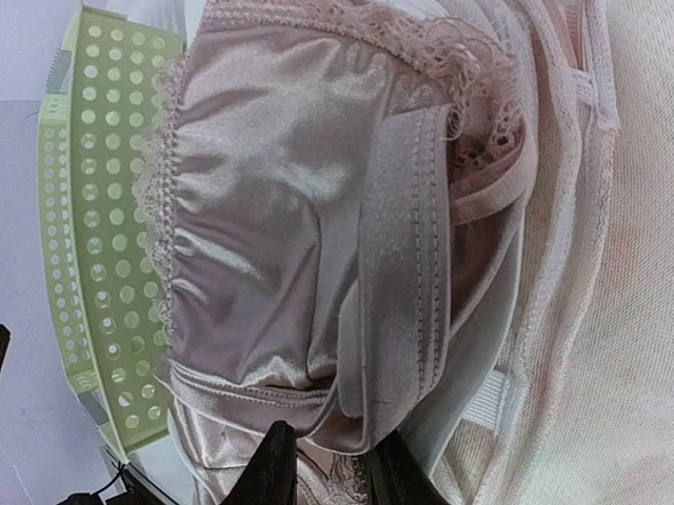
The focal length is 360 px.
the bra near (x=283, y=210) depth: 11.4 centimetres.
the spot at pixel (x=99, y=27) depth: 16.0 centimetres.
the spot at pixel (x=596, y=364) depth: 8.8 centimetres.
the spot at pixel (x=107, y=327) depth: 17.1 centimetres.
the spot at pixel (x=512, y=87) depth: 8.5 centimetres.
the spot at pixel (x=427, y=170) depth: 8.3 centimetres.
